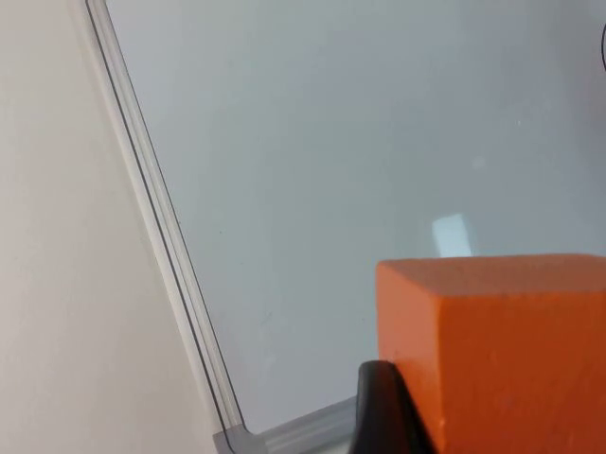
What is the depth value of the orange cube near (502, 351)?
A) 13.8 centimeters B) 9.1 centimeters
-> B) 9.1 centimeters
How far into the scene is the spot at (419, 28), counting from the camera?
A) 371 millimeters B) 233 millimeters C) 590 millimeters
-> A) 371 millimeters
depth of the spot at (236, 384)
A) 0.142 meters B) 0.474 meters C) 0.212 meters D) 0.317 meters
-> D) 0.317 meters
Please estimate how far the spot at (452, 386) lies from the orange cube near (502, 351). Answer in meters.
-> 0.010 meters
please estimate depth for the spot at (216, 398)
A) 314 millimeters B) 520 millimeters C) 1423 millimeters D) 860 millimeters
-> A) 314 millimeters
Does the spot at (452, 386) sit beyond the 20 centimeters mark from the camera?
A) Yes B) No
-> B) No
